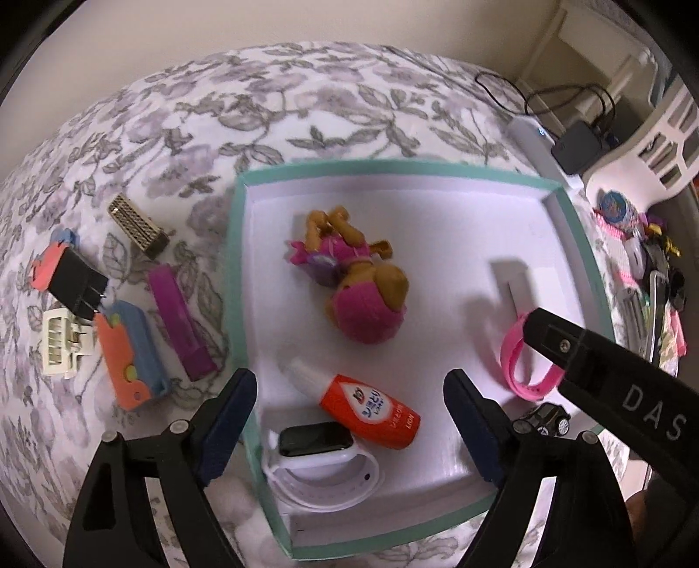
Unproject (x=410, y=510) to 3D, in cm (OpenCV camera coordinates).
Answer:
(4.0, 13.5, 13.1)

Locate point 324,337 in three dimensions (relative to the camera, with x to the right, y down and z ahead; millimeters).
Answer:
(-14, 22, 156)

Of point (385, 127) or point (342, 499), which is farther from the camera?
point (385, 127)

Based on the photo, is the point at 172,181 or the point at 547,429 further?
the point at 172,181

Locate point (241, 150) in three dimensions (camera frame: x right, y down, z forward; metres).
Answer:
(-0.091, -0.128, 0.191)

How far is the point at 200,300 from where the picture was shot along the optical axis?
157mm

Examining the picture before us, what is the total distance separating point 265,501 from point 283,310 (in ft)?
0.364

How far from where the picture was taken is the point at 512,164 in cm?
22.8

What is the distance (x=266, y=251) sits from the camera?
0.546ft

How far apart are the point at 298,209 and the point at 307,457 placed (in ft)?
0.500

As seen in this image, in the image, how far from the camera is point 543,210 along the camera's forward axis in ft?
0.695

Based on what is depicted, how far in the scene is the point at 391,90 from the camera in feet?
0.776

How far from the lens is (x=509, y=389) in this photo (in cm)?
15.9

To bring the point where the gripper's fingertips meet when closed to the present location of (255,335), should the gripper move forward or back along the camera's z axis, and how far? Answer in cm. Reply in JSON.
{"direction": "forward", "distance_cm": 2.1}

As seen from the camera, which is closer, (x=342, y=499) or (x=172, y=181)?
(x=342, y=499)

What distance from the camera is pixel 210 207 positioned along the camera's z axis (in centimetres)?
17.5

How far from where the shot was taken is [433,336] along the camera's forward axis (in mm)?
164

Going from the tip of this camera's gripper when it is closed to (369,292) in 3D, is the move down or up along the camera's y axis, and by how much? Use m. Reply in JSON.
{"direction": "up", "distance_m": 0.039}

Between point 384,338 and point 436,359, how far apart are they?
4.8 cm

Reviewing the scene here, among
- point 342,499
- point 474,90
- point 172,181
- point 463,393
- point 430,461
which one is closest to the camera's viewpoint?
point 463,393

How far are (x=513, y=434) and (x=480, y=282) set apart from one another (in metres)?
0.133

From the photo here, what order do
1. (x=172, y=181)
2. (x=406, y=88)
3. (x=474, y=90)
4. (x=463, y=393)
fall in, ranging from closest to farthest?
(x=463, y=393), (x=172, y=181), (x=406, y=88), (x=474, y=90)

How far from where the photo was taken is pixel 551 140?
0.715 feet

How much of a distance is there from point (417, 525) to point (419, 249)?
181 mm

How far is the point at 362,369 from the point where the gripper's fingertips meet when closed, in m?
0.025

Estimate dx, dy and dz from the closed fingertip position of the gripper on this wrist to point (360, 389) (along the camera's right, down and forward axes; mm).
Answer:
(6, 11, 1)

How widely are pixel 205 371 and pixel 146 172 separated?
0.651 feet
